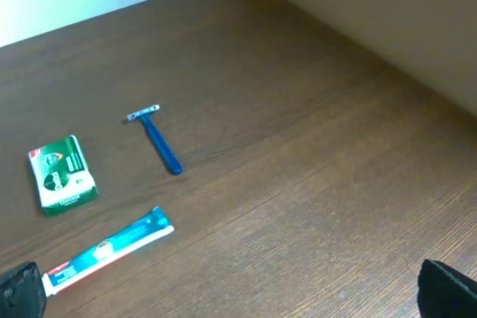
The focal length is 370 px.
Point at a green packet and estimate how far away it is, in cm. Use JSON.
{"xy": [65, 183], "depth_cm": 40.2}
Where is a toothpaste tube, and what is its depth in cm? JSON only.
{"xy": [151, 227], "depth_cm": 38.4}
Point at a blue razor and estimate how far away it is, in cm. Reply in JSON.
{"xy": [141, 114], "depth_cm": 50.0}
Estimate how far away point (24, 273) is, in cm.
8.7
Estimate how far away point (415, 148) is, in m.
0.462
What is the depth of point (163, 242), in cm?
38.3
